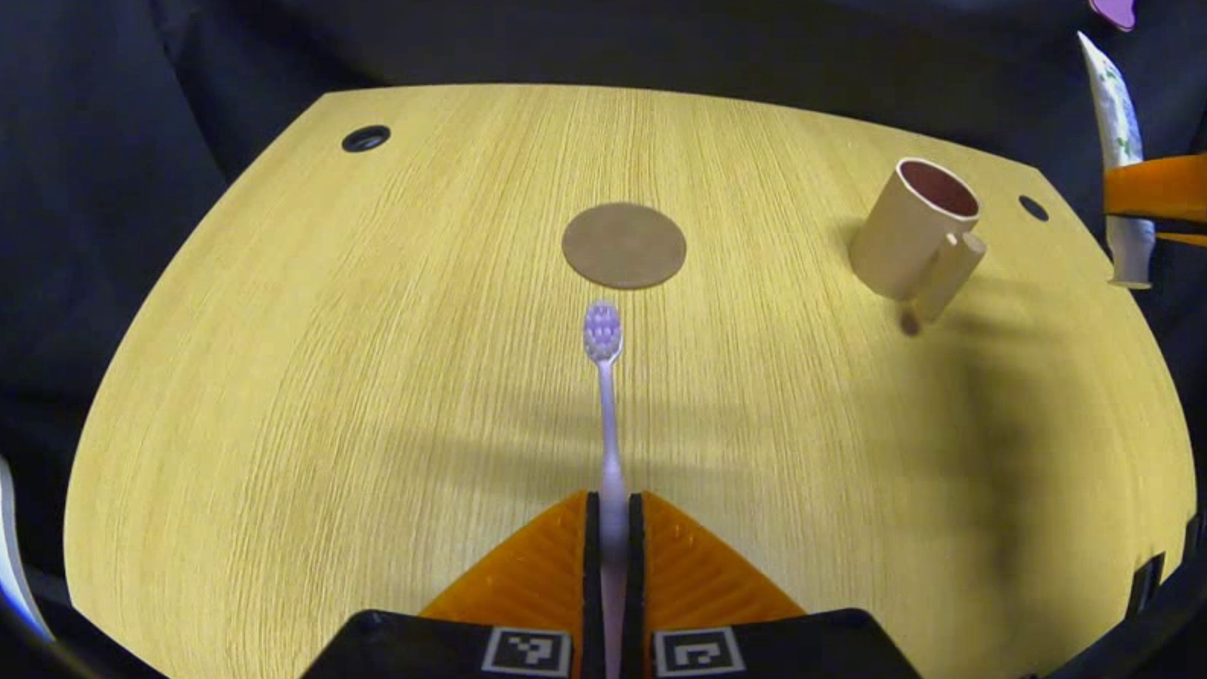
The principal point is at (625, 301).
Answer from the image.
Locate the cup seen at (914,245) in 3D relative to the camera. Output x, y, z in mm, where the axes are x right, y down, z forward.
(196, -41, 286)
